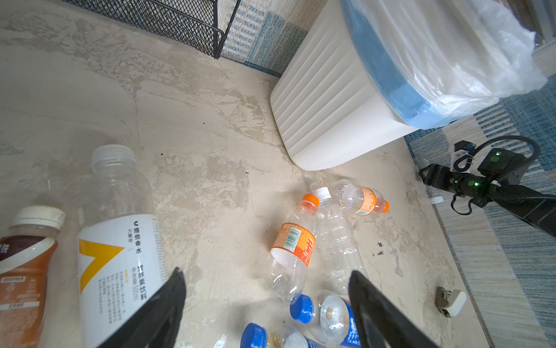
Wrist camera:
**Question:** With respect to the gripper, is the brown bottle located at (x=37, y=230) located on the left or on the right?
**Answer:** Left

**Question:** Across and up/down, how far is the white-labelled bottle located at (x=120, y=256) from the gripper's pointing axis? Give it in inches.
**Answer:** Left by 4.9 inches, down by 2.0 inches

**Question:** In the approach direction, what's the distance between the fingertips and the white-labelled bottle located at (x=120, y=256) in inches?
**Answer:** Approximately 2.3 inches

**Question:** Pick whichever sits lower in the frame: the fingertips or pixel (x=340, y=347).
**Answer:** Pixel (x=340, y=347)

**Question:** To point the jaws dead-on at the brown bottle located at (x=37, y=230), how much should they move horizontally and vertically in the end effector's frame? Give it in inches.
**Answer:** Left by 8.2 inches, down by 1.6 inches

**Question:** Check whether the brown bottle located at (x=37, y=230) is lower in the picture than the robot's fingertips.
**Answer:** No

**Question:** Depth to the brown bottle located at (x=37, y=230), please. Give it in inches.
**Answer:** Approximately 7.0 inches

